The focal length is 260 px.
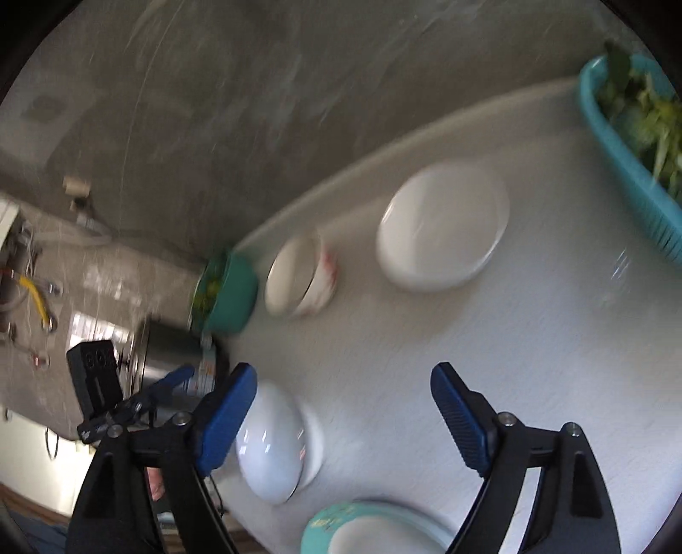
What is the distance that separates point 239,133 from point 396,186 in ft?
0.741

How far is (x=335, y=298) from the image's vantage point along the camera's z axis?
364 millimetres

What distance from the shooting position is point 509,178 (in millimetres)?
227

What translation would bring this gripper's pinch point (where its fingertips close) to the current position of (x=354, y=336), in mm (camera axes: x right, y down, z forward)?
(14, 16, 190)

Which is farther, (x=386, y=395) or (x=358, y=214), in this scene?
(x=358, y=214)

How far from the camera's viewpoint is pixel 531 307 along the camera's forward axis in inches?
7.33

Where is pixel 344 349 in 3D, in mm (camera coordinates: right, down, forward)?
(2, 69, 325)

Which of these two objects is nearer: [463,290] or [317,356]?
[463,290]

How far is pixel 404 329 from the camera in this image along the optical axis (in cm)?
27.4

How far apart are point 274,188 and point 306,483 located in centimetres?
43.8

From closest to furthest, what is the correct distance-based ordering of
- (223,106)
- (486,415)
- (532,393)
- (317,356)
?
(486,415) → (532,393) → (223,106) → (317,356)

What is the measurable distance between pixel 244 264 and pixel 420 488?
18.59 inches

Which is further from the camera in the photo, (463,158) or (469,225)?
(463,158)

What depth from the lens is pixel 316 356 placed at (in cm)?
35.6

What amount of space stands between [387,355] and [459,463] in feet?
0.461

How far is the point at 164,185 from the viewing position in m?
0.351

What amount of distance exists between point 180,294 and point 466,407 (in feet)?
2.724

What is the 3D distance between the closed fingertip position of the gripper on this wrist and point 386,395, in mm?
158

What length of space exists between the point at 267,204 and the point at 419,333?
1.064ft

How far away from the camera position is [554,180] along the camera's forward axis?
0.187m

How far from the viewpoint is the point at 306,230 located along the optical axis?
0.462m

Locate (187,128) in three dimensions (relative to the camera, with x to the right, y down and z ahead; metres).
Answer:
(-0.207, -0.222, 0.251)

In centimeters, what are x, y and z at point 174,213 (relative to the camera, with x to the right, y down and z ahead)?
(-33.9, -16.3, 43.0)

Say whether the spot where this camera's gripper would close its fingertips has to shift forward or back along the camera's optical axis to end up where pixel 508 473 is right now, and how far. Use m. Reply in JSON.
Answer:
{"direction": "back", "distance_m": 0.084}

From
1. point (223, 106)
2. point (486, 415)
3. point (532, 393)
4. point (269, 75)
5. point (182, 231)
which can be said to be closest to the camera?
point (486, 415)

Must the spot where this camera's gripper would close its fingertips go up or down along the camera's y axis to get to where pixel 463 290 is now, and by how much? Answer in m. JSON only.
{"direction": "up", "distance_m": 0.040}

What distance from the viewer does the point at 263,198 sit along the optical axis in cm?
40.4
